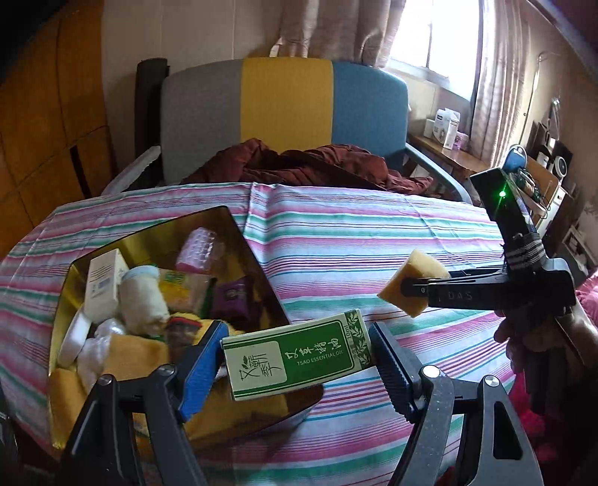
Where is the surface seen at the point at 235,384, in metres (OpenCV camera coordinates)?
(-0.027, 0.055, 0.088)

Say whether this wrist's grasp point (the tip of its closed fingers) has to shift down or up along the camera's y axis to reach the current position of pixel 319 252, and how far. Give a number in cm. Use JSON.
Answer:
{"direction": "up", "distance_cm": 4.8}

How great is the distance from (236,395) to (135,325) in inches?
6.79

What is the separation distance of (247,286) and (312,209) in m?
0.230

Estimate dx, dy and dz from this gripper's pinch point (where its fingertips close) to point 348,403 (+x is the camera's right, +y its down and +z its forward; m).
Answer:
(0.047, 0.097, 0.051)

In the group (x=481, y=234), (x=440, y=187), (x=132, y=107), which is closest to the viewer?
(x=481, y=234)

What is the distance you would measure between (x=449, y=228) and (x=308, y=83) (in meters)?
0.780

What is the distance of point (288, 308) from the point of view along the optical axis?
257 millimetres

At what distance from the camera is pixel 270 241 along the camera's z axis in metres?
0.350

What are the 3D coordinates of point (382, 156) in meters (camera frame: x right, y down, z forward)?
(0.387, -0.480, 0.921)

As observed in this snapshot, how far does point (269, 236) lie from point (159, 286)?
0.186 m

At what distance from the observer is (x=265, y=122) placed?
0.808 meters

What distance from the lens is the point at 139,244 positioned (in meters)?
0.278

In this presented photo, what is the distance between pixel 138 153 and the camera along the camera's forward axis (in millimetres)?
848

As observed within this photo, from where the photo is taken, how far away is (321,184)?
55.1 cm

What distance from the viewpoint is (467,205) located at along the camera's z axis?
0.525 meters

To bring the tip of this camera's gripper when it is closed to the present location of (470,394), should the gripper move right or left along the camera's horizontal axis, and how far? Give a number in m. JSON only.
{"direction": "right", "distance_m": 0.064}

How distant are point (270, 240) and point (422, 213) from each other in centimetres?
34.3

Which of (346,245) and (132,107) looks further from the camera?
(132,107)

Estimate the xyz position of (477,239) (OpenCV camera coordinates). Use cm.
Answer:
(41.4, -5.1, 40.6)

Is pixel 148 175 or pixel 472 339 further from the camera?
pixel 148 175

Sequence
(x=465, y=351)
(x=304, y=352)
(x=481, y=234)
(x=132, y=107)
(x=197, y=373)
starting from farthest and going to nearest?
1. (x=132, y=107)
2. (x=481, y=234)
3. (x=465, y=351)
4. (x=304, y=352)
5. (x=197, y=373)

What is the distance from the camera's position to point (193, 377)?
0.238 feet

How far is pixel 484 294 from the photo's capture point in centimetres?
12.4

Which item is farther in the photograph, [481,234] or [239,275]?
[481,234]

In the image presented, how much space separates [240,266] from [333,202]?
238 mm

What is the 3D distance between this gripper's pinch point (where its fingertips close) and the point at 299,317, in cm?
12.1
